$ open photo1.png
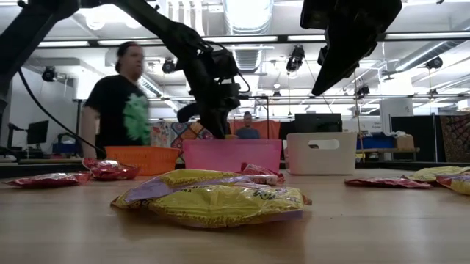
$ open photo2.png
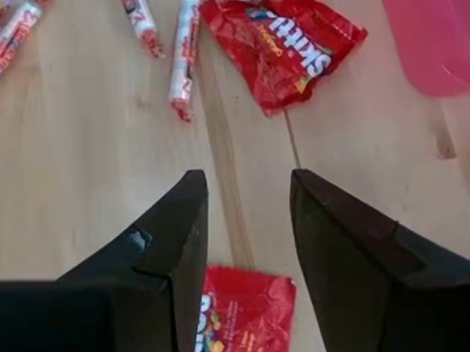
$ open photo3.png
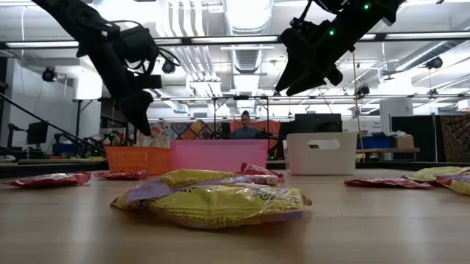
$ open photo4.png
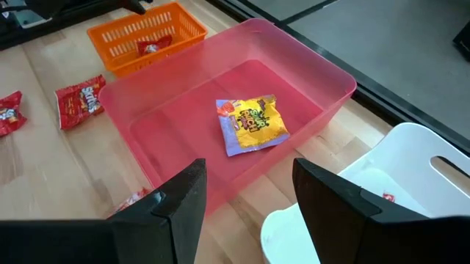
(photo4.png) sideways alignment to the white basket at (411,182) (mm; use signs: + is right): +182
